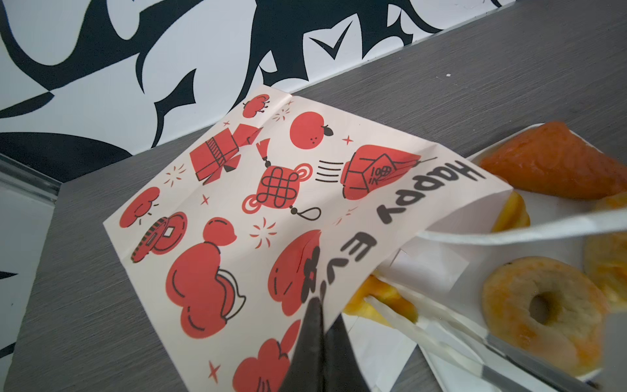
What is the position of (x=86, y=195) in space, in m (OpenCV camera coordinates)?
(-0.404, 0.013, 0.374)

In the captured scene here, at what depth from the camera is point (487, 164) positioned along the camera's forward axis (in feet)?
0.895

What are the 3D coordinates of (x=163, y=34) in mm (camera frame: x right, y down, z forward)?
(-234, -211, 321)

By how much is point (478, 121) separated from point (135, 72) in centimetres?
53.8

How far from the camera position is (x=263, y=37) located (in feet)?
1.217

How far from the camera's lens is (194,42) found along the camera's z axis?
1.123ft

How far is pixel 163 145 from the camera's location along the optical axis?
0.402m

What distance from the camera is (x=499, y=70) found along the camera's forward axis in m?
0.376

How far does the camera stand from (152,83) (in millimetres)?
361

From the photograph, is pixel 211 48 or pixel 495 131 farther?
pixel 211 48

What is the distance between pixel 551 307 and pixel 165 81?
1.874 ft

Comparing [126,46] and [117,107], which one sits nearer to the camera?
[126,46]

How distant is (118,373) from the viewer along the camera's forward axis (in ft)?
0.794

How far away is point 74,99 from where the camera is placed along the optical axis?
0.339m

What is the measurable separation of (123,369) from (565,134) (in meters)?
0.555

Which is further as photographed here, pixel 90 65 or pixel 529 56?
pixel 529 56

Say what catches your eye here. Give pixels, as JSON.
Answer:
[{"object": "paper bag", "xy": [237, 203]}]

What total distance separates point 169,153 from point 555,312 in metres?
0.543
